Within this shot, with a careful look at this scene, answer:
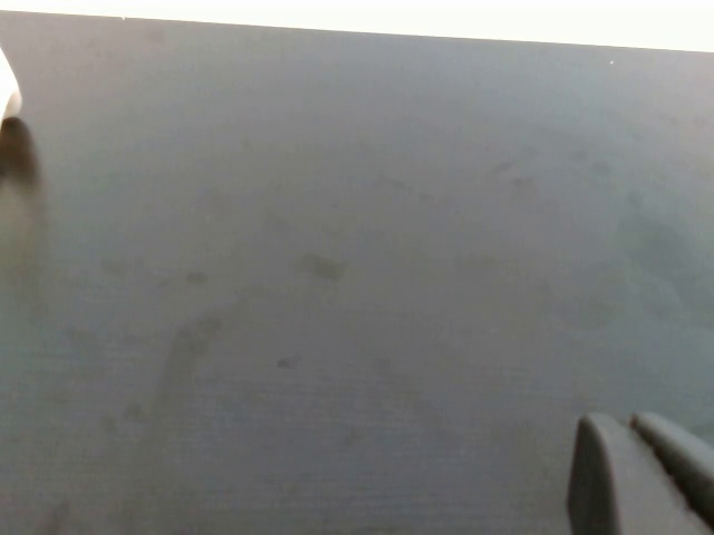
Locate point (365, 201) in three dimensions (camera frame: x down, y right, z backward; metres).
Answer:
(-0.046, 0.006, -0.385)

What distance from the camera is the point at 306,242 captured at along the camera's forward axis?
35.5 centimetres

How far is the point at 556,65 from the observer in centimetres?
53.8

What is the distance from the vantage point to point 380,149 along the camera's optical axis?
1.395 feet

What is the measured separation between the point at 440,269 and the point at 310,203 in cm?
8.4

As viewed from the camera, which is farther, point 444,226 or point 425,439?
point 444,226

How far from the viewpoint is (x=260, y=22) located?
0.536 metres

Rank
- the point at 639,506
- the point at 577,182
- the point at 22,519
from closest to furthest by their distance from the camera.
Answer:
the point at 639,506
the point at 22,519
the point at 577,182

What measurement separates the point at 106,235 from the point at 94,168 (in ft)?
0.204

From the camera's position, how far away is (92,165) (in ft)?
1.275

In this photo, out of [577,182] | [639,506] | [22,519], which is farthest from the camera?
[577,182]

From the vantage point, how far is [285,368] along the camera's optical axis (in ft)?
0.963

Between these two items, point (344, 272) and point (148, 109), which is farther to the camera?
point (148, 109)

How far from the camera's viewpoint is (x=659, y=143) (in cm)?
46.2

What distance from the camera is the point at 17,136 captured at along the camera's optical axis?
1.310 feet

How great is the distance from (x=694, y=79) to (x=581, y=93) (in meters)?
0.110

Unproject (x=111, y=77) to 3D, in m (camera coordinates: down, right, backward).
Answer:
(-0.139, -0.165, -0.461)

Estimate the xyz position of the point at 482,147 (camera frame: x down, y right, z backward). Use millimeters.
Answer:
(-87, 82, -438)

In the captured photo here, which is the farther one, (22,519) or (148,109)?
(148,109)

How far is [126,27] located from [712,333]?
44.9 centimetres

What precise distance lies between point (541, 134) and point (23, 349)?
0.340 meters

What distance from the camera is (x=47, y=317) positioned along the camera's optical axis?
0.302 metres

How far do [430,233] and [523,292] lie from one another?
61 mm
